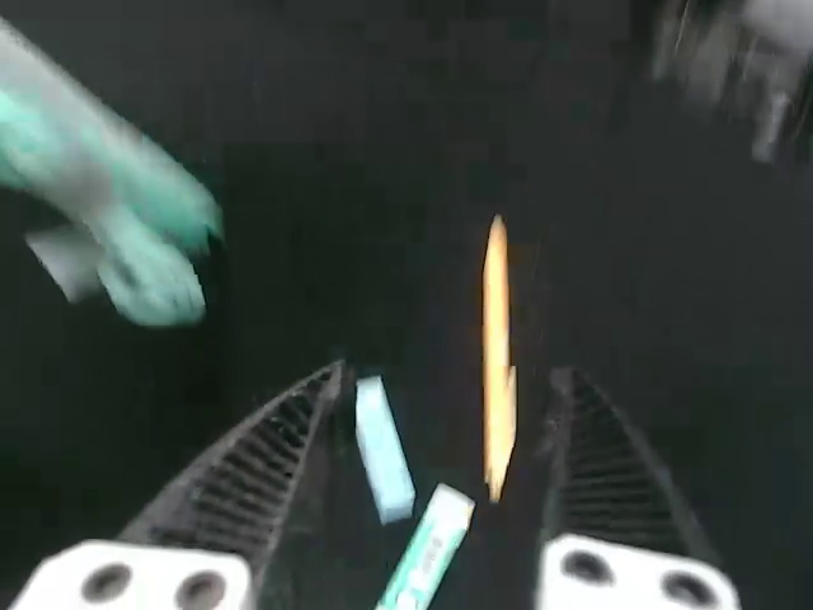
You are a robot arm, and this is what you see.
### The small pale-blue eraser width?
[A] 8.4 cm
[B] 2.0 cm
[C] 1.0 cm
[D] 4.1 cm
[B]

### Longest side of the small pale-blue eraser — how long?
[A] 65.2 cm
[B] 7.1 cm
[C] 14.9 cm
[D] 31.2 cm
[B]

### how far away is the green-and-white pen @ 424,561 from the camera in this shot
[A] 14.7 cm
[B] 28.1 cm
[C] 53.7 cm
[B]

### Estimate depth: the slim yellow pen @ 497,345.
[A] 21.6 cm
[B] 31.6 cm
[B]

